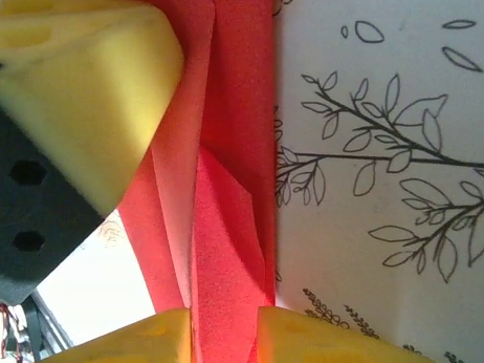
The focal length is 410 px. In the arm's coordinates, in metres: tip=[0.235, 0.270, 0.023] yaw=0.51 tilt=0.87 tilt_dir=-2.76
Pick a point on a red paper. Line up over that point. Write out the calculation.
Red paper: pixel (227, 235)
Spot straight below the gripper: (242, 317)
Offset right in the image ≈ -0.007 m
Offset up in the image ≈ 0.019 m
Image right, in the arm's axes = (cos(yaw), sin(yaw)) = (cos(0.51), sin(0.51)) = (0.873, 0.488)
Image up, in the arm's axes = (-sin(yaw), cos(yaw)) = (-0.488, 0.873)
Move = offset right × image right + offset up × image up = -0.007 × (0.873, 0.488) + 0.019 × (-0.488, 0.873) = (-0.015, 0.013) m
Goal = tip + move = (0.235, 0.270) + (-0.015, 0.013) = (0.220, 0.283) m
Distance to move = √((-0.015)² + 0.013²) = 0.01985 m
Lined up before moving (within 0.02 m)? 0.01985 < 0.02, so yes
